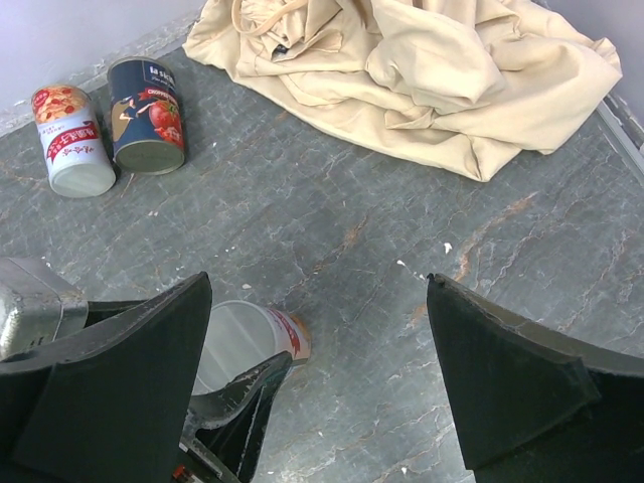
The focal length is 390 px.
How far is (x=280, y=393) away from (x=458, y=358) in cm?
29.9

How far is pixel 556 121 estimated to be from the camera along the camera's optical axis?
1.182 ft

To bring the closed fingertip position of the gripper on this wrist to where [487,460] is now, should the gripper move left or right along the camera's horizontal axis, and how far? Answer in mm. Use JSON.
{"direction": "right", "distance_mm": 43}

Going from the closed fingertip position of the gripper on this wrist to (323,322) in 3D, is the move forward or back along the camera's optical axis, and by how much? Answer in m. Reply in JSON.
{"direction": "forward", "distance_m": 0.240}

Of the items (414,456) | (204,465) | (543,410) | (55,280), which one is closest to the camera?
(543,410)

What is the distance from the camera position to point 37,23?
43.3cm

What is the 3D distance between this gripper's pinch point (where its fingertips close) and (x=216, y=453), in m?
0.106

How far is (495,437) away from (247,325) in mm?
209

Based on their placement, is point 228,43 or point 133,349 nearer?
point 133,349

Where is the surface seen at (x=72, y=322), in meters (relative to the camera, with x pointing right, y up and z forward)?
(-0.085, -0.027, 0.133)

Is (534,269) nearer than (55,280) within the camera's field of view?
No

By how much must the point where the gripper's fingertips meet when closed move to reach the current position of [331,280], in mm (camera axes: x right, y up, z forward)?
(12, -21, 248)

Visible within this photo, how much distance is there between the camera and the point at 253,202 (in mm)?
436

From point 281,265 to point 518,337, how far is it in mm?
337

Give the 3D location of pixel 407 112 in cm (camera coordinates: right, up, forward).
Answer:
(8.6, 13.1, 39.3)

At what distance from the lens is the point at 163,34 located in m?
0.497

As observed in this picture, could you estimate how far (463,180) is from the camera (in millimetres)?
395

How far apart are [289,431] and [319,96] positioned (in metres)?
0.346

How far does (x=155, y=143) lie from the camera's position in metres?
0.407

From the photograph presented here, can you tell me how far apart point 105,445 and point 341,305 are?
31.9 centimetres

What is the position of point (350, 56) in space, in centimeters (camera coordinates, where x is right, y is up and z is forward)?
(3.1, 20.0, 42.1)

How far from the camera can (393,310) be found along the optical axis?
1.241ft

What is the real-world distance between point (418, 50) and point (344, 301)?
0.764 ft

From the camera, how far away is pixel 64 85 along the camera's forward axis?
1.522 ft

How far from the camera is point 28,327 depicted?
0.392 ft

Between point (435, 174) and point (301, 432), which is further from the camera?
point (435, 174)

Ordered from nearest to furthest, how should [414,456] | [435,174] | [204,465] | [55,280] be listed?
[55,280] < [204,465] < [414,456] < [435,174]
